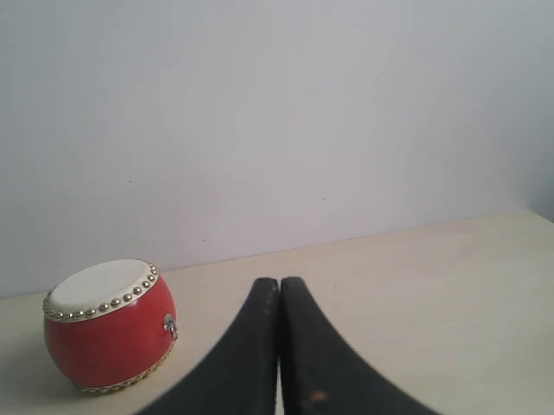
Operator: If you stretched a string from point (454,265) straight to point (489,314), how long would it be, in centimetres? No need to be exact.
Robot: 11 cm
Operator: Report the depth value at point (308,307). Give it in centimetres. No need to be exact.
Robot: 10 cm
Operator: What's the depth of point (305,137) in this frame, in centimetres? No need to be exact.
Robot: 62 cm
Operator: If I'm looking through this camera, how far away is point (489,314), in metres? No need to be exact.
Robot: 0.47 m
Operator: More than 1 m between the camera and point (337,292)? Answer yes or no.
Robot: no
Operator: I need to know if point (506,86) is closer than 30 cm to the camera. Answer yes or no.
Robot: no
